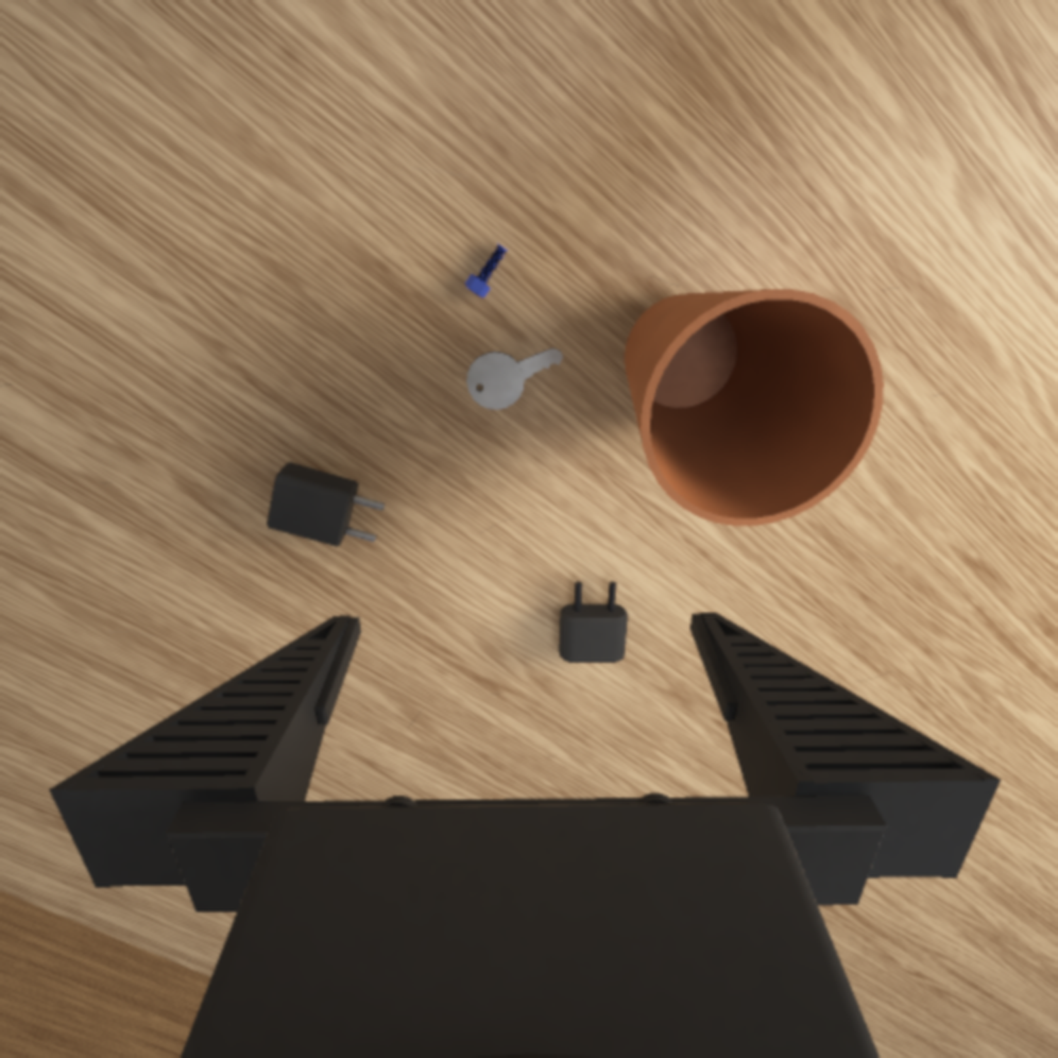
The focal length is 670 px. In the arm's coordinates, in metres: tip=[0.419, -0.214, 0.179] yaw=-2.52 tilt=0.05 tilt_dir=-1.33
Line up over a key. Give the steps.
Key: pixel (505, 376)
Spot straight below the gripper: (516, 398)
Offset right in the image ≈ -0.005 m
Offset up in the image ≈ 0.011 m
Image right, in the arm's axes = (cos(yaw), sin(yaw)) = (cos(-2.52), sin(-2.52)) = (-0.813, -0.582)
Image up, in the arm's axes = (-sin(yaw), cos(yaw)) = (0.582, -0.813)
Move = offset right · image right + offset up · image up = -0.005 · (-0.813, -0.582) + 0.011 · (0.582, -0.813) = (0.010, -0.006) m
Goal = tip + move = (0.419, -0.214) + (0.010, -0.006) = (0.429, -0.220) m
Length of the move = √(0.010² + (-0.006)²) = 0.012 m
Lined up to begin with (within 0.02 m)? 0.012 < 0.02, so yes
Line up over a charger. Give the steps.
Charger: pixel (316, 505)
Spot straight below the gripper: (516, 398)
Offset right in the image ≈ -0.100 m
Offset up in the image ≈ -0.048 m
Image right, in the arm's axes = (cos(yaw), sin(yaw)) = (cos(-2.52), sin(-2.52)) = (-0.813, -0.582)
Image up, in the arm's axes = (-sin(yaw), cos(yaw)) = (0.582, -0.813)
Move = offset right · image right + offset up · image up = -0.100 · (-0.813, -0.582) + (-0.048) · (0.582, -0.813) = (0.053, 0.097) m
Goal = tip + move = (0.419, -0.214) + (0.053, 0.097) = (0.472, -0.117) m
Length of the move = √(0.053² + 0.097²) = 0.111 m
Lined up to begin with (within 0.02 m)? 0.111 ≥ 0.02, so no
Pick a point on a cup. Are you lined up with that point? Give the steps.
Cup: pixel (752, 401)
Spot straight below the gripper: (516, 398)
Offset right in the image ≈ 0.106 m
Offset up in the image ≈ 0.006 m
Image right, in the arm's axes = (cos(yaw), sin(yaw)) = (cos(-2.52), sin(-2.52)) = (-0.813, -0.582)
Image up, in the arm's axes = (-sin(yaw), cos(yaw)) = (0.582, -0.813)
Move = offset right · image right + offset up · image up = 0.106 · (-0.813, -0.582) + 0.006 · (0.582, -0.813) = (-0.083, -0.067) m
Goal = tip + move = (0.419, -0.214) + (-0.083, -0.067) = (0.336, -0.281) m
Length of the move = √((-0.083)² + (-0.067)²) = 0.107 m
Lined up (within 0.02 m)? 0.107 ≥ 0.02, so no
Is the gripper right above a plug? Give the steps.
Plug: pixel (592, 630)
Spot straight below the gripper: (516, 398)
Offset right in the image ≈ 0.041 m
Offset up in the image ≈ -0.127 m
Image right, in the arm's axes = (cos(yaw), sin(yaw)) = (cos(-2.52), sin(-2.52)) = (-0.813, -0.582)
Image up, in the arm's axes = (-sin(yaw), cos(yaw)) = (0.582, -0.813)
Move = offset right · image right + offset up · image up = 0.041 · (-0.813, -0.582) + (-0.127) · (0.582, -0.813) = (-0.107, 0.079) m
Goal = tip + move = (0.419, -0.214) + (-0.107, 0.079) = (0.312, -0.135) m
Length of the move = √((-0.107)² + 0.079²) = 0.133 m
Lined up (within 0.02 m)? 0.133 ≥ 0.02, so no
